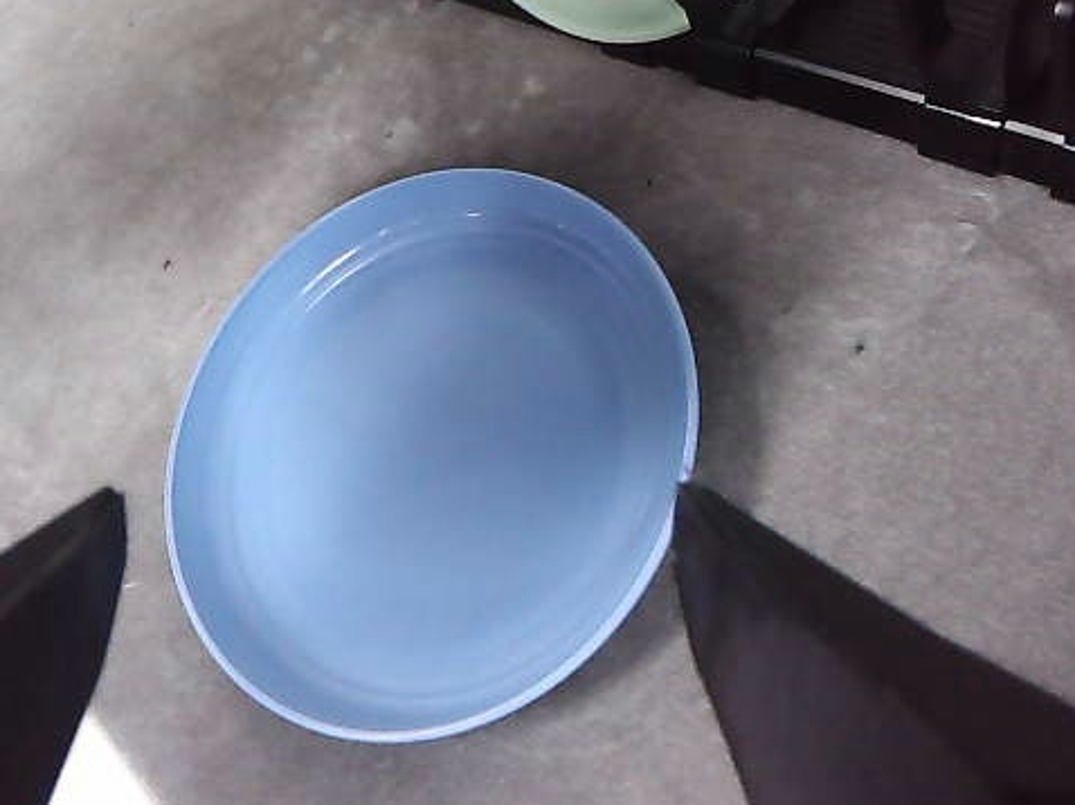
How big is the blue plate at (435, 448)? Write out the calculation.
True span ≈ 19.6 cm
Edges: (284, 717), (582, 196)
Span in pixels = √((582 - 284)² + (717 - 196)²) = 600 px
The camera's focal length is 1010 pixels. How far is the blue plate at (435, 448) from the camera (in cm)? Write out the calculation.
Depth = focal length · true span / span in pixels = 1010 · 19.6 / 600 = 33.0 cm
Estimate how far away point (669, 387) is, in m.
0.315
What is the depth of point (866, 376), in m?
0.305
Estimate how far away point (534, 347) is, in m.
0.357
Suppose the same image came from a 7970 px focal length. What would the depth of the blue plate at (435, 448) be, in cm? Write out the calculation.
Depth = focal length · true span / span in pixels = 7970 · 19.6 / 600 = 260.4 cm
